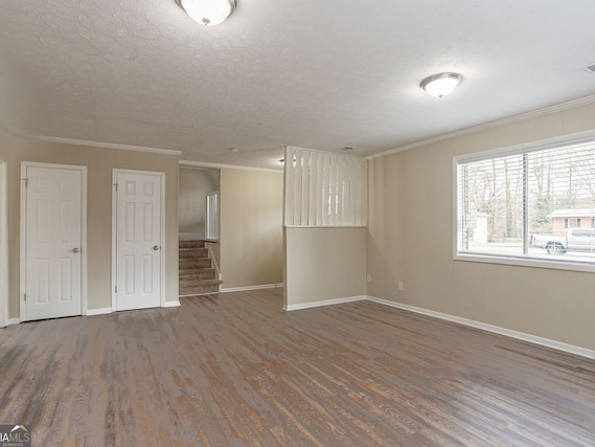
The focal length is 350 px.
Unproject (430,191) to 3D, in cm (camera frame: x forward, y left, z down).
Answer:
(513, -195, -47)

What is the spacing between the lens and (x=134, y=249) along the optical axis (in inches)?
216

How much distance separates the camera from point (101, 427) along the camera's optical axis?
224 centimetres

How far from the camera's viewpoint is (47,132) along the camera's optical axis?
183 inches

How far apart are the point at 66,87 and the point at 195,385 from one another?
284 centimetres

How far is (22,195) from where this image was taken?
4798 mm

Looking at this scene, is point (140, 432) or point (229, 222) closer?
point (140, 432)

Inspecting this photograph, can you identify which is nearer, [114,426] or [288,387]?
[114,426]

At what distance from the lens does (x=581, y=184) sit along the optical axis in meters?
3.55

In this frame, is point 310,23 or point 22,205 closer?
point 310,23

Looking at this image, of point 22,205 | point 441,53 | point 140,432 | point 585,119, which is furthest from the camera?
point 22,205

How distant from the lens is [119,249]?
538 cm

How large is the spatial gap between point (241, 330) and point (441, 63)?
3579 mm

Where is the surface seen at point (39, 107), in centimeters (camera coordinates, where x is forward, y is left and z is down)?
(368, 270, -121)

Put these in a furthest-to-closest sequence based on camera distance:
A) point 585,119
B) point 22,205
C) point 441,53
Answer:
point 22,205 → point 585,119 → point 441,53

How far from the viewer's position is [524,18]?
7.06 feet

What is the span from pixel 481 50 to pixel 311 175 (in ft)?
11.5

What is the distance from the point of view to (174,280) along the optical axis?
229 inches

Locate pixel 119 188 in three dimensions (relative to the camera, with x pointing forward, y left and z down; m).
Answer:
(5.41, 2.74, -0.53)

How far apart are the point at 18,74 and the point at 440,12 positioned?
10.7ft

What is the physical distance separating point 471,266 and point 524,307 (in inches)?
30.3

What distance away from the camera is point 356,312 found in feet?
17.5

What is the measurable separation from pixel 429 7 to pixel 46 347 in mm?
4653
